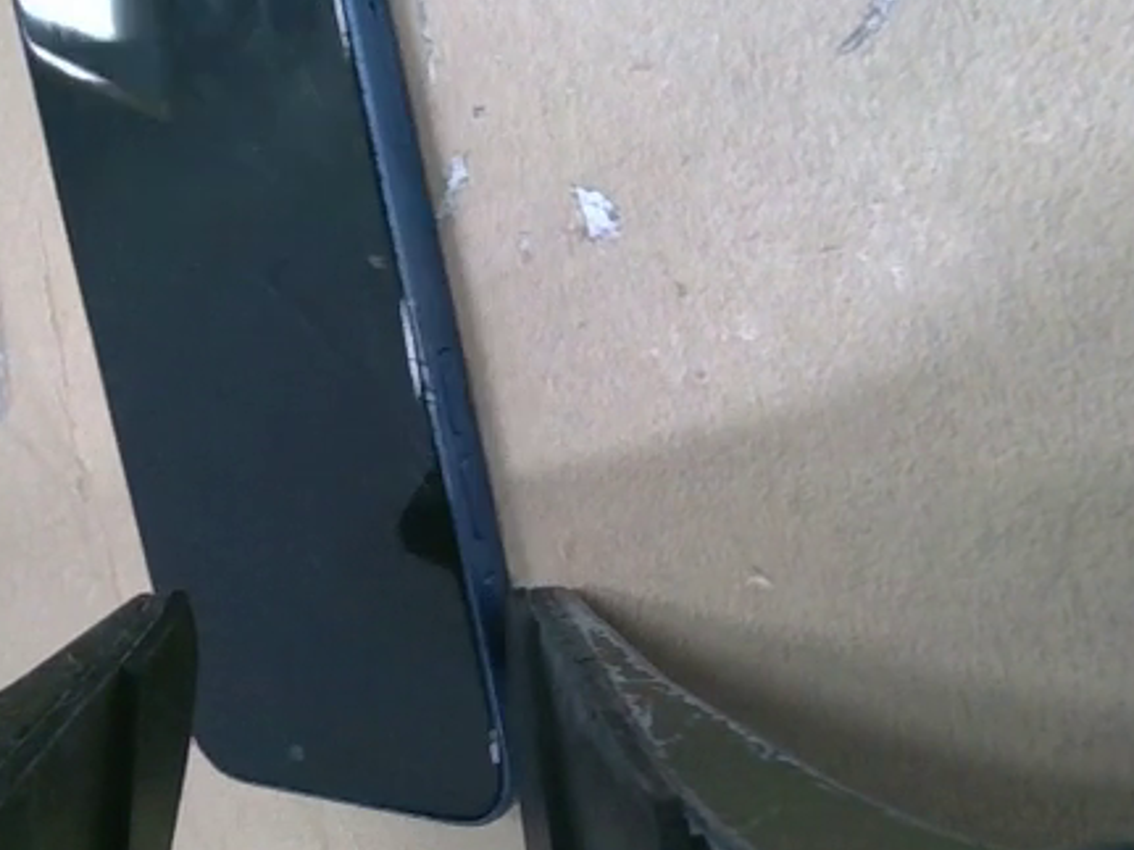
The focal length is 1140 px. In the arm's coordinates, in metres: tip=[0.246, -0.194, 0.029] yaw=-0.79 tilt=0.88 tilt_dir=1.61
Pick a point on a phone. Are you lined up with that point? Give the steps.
Phone: pixel (201, 14)
Where the gripper would land, going straight down: (414, 585)
Offset right in the image ~ -0.039 m
Offset up in the image ~ 0.075 m
Image right, in the arm's axes = (cos(yaw), sin(yaw)) = (cos(-0.79), sin(-0.79)) = (0.704, -0.710)
Image up, in the arm's axes = (-sin(yaw), cos(yaw)) = (0.710, 0.704)
Move = offset right * image right + offset up * image up = -0.039 * (0.704, -0.710) + 0.075 * (0.710, 0.704) = (0.026, 0.080) m
New position = tip + move = (0.246, -0.194) + (0.026, 0.080) = (0.272, -0.114) m
Distance to move = sqrt(0.026**2 + 0.080**2) = 0.084 m
Lined up (within 0.02 m)? 0.084 >= 0.02, so no
